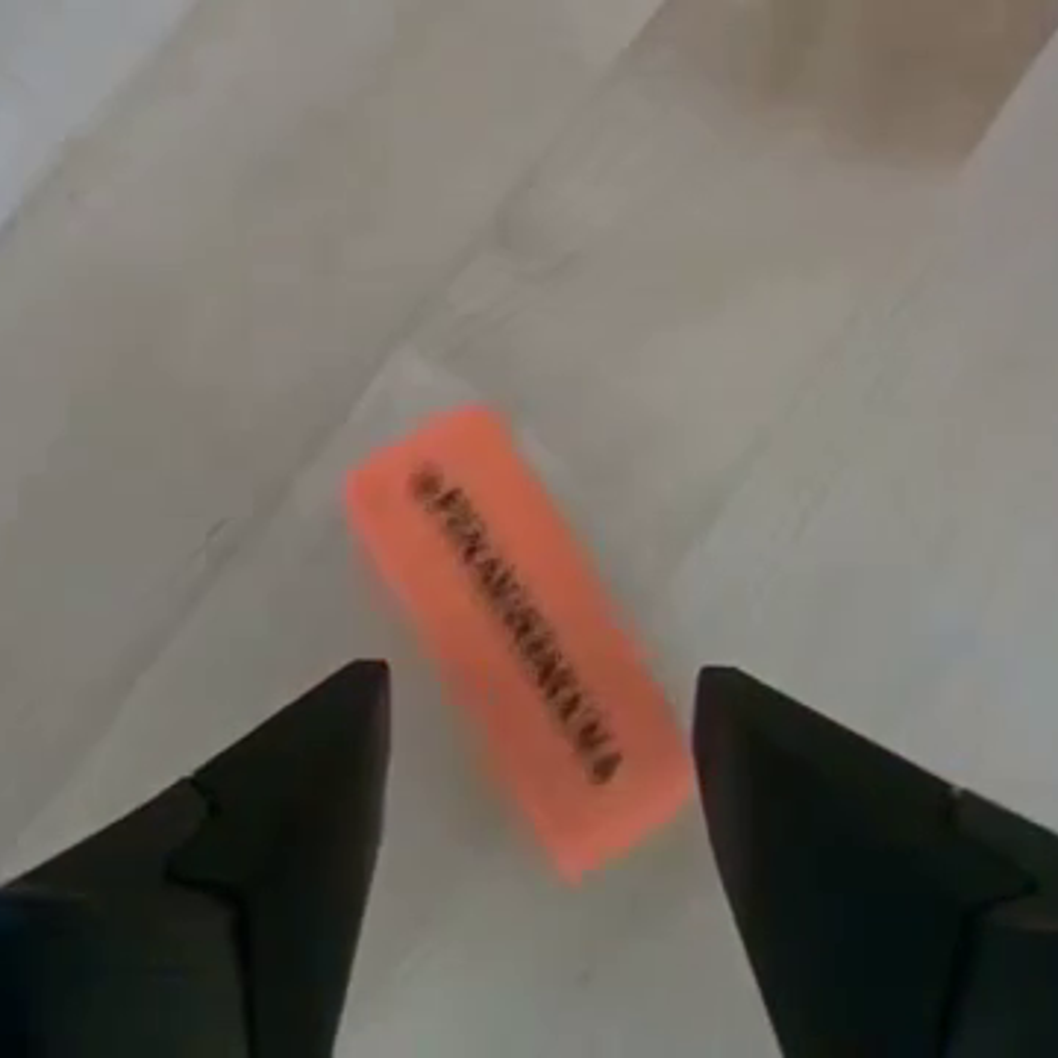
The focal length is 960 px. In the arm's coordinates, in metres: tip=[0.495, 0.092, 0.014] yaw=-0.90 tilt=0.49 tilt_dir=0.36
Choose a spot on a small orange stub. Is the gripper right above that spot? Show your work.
Small orange stub: pixel (512, 636)
Spot straight below the gripper: (528, 703)
Error right in the image ≈ -0.001 m
Error up in the image ≈ 0.008 m
Image right, in the arm's axes = (cos(yaw), sin(yaw)) = (cos(-0.90), sin(-0.90)) = (0.622, -0.783)
Image up, in the arm's axes = (-sin(yaw), cos(yaw)) = (0.783, 0.622)
Move = error right × image right + error up × image up = -0.001 × (0.622, -0.783) + 0.008 × (0.783, 0.622) = (0.006, 0.006) m
New position = tip + move = (0.495, 0.092) + (0.006, 0.006) = (0.501, 0.098) m
Length of the move = √(0.006² + 0.006²) = 0.008 m
Lined up (within 0.02 m)? 0.008 < 0.02, so yes
